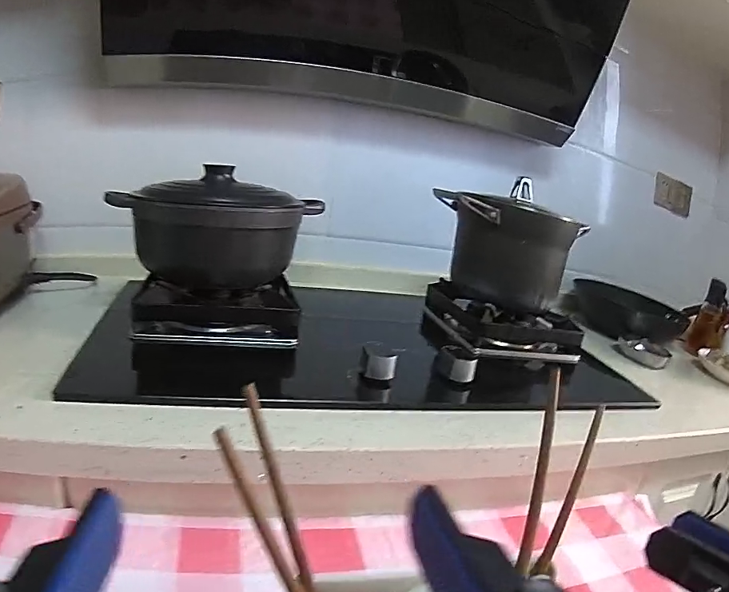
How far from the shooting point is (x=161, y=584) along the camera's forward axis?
32.7 centimetres

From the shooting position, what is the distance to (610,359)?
0.822 metres

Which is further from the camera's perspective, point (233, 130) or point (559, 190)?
point (559, 190)

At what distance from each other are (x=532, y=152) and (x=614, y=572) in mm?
888

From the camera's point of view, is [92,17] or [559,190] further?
[559,190]

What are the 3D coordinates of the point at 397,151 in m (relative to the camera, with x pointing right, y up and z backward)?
(0.075, 0.293, -0.976)

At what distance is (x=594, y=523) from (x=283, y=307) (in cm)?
47.3

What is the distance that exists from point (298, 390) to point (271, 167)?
1.792ft

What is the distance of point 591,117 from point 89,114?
1.109 m

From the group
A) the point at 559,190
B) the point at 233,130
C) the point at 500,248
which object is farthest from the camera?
the point at 559,190

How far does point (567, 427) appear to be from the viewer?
532 mm

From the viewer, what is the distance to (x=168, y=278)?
23.20 inches

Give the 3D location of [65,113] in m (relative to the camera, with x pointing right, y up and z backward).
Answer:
(-0.540, 0.373, -0.770)

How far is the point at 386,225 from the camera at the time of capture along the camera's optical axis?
3.313 feet

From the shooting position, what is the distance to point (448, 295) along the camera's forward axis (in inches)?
31.81

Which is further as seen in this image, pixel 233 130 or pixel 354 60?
pixel 233 130

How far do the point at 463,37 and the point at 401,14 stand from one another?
0.118 metres

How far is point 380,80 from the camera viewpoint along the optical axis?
0.822 metres

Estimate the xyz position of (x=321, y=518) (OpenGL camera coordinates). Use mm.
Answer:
(-37, -216, -448)

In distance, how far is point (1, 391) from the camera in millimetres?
396

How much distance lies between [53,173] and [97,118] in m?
0.138

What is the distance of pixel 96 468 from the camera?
357 millimetres

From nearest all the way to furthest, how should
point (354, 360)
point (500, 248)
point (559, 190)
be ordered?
point (354, 360) → point (500, 248) → point (559, 190)
